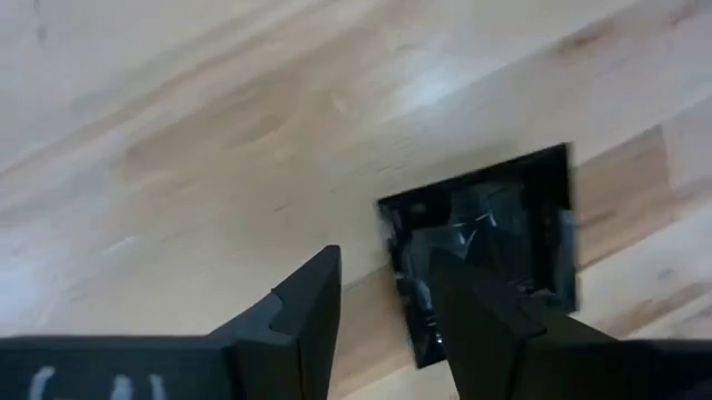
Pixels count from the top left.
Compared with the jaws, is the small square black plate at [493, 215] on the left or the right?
Right
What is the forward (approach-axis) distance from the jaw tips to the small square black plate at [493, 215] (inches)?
0.5in
